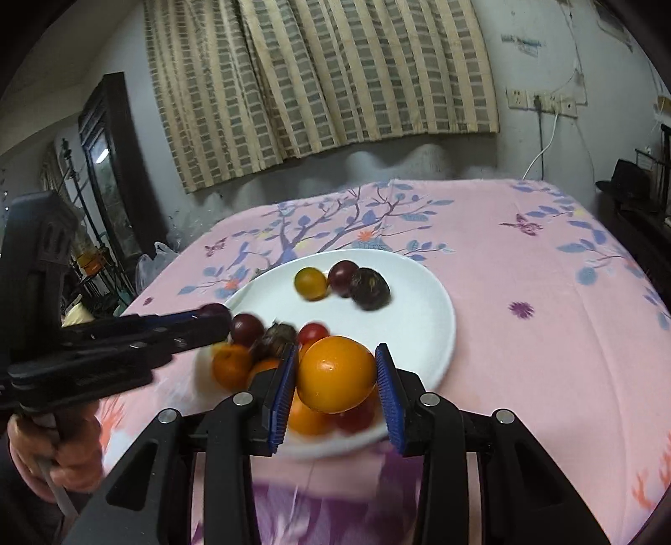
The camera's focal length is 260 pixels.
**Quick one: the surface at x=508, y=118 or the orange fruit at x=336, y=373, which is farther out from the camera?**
surface at x=508, y=118

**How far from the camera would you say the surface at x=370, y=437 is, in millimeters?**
135

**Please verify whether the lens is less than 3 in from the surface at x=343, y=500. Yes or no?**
No.

